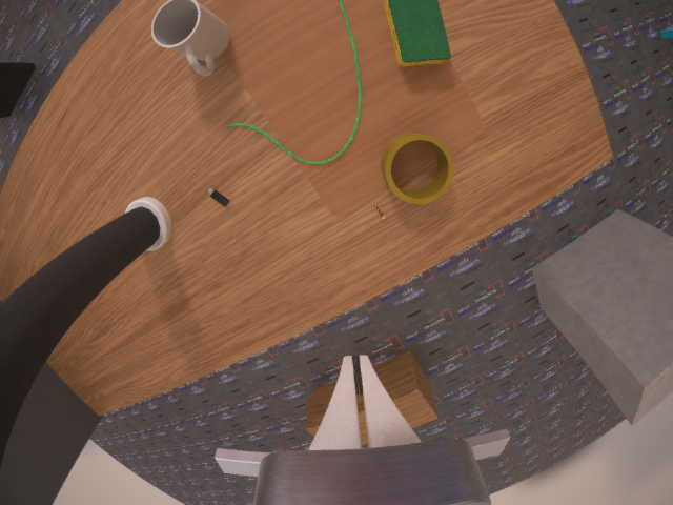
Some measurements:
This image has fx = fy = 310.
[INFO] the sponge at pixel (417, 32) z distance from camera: 12.1 inches
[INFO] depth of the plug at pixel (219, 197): 17.0 inches
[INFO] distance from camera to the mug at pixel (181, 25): 11.8 inches
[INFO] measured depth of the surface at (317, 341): 65.8 inches
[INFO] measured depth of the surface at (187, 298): 20.2 inches
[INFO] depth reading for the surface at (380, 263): 18.8 inches
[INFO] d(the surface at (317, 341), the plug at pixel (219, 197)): 53.9 inches
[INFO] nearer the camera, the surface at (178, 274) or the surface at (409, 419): the surface at (178, 274)
